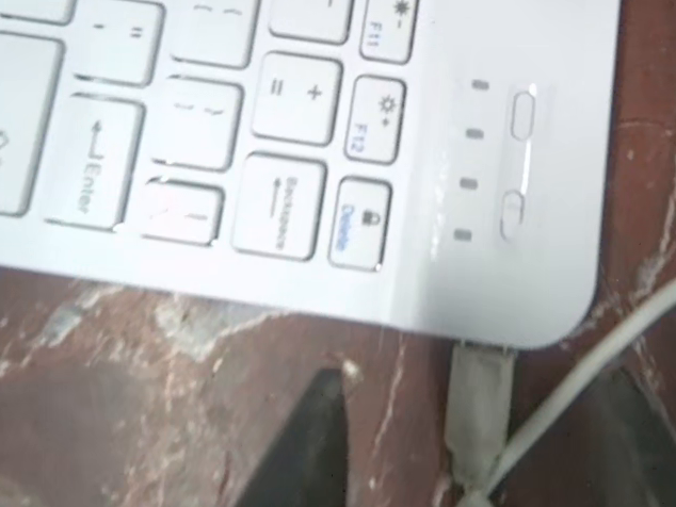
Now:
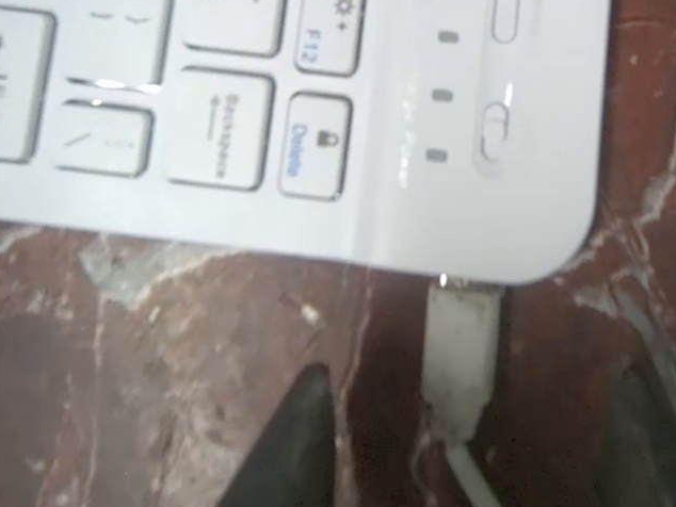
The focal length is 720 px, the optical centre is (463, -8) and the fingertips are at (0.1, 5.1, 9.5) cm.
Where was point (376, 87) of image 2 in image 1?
[413, 175]
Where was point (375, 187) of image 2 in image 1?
[410, 261]
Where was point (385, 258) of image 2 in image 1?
[416, 322]
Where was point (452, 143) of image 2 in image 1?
[476, 224]
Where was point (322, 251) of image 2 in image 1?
[363, 315]
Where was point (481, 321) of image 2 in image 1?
[497, 379]
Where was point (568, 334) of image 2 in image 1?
[573, 396]
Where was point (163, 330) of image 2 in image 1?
[225, 380]
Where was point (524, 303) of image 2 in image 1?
[535, 366]
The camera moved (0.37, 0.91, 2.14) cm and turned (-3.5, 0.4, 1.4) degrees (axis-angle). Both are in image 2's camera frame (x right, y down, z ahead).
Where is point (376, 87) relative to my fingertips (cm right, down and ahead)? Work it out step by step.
Same point in image 1: (413, 175)
Lens distortion: small, but non-square pixels can throw off triangulation
Depth by eye ≈ 10.5 cm
Right of the camera = (x - centre x) · depth / focal length = (376 - 463) · 10.5 / 720 = -1.3 cm
Down from the camera = (y - centre y) · depth / focal length = (87 - (-8)) · 10.5 / 720 = 1.4 cm
Offset = (right, down, depth) - fingertips = (-1.3, 1.4, 10.5) - (0.1, 5.1, 9.5) = (-1.4, -3.7, 1.0) cm
If I closed now, would that point be between the fingertips? no
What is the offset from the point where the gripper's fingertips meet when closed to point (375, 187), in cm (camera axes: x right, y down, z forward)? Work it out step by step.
Same point in image 1: (410, 261)
Lens distortion: small
Corrected for the turn = (410, 261) rotated by (3.5, -0.4, -1.4) degrees = (412, 213)
Parallax in x = 412 - 375 = 37 px
Pixels from centre = 412 - 463 = -51 px
Depth = (focal length · move right - pixels from centre · move ahead) / parallax = (720 · 0.37 - (-51) · 2.14) / 37 = (266.4 - (-109.14)) / 37 = 375.54 / 37 = 10.1 cm
Right of the camera = (x - centre x) · depth / focal length = (375 - 463) · 10.1 / 720 = -1.2 cm
Down from the camera = (y - centre y) · depth / focal length = (187 - (-8)) · 10.1 / 720 = 2.7 cm
Offset = (right, down, depth) - fingertips = (-1.2, 2.7, 10.1) - (0.1, 5.1, 9.5) = (-1.3, -2.4, 0.6) cm
If I closed now, would that point be between the fingertips? no
